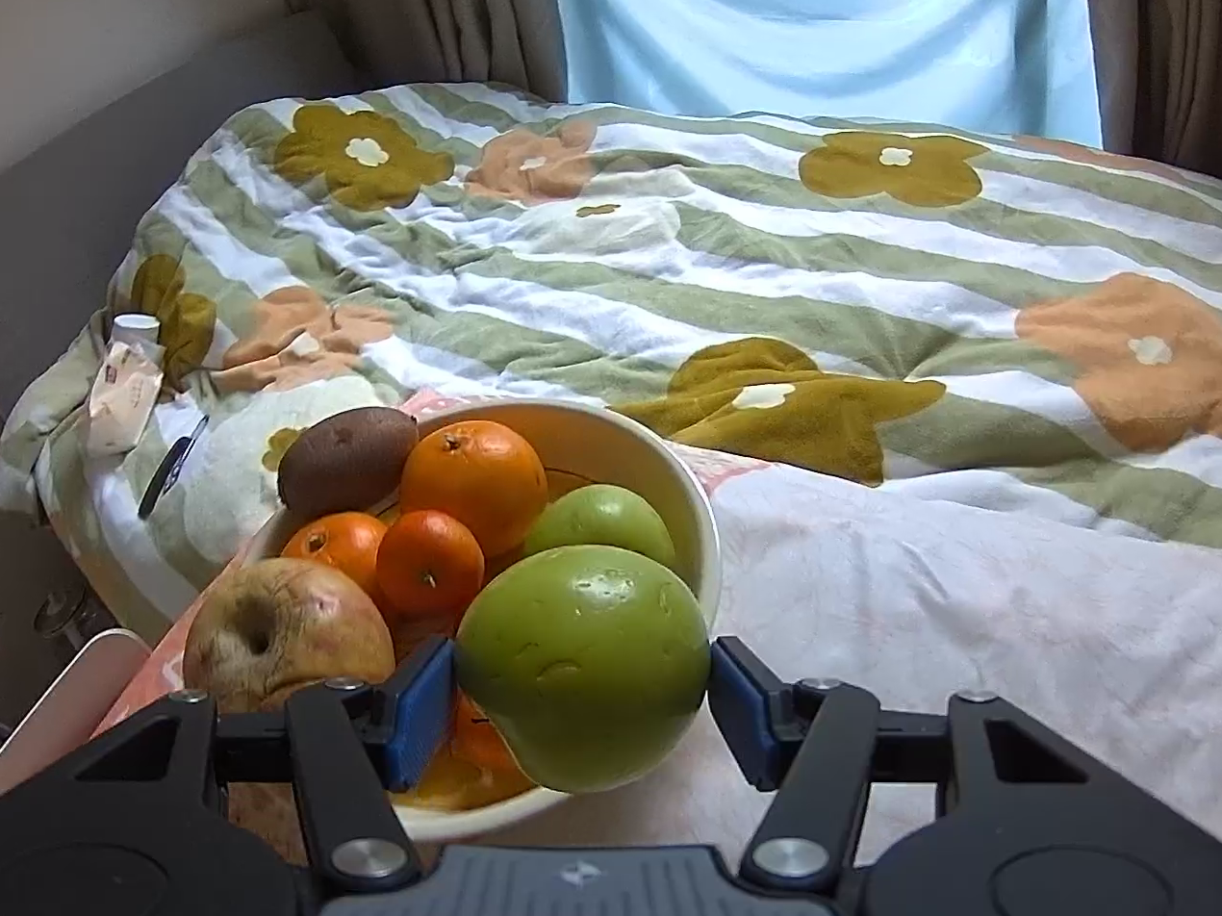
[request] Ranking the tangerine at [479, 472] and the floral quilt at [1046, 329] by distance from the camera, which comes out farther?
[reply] The floral quilt
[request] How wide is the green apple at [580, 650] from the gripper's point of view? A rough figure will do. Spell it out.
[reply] Four centimetres
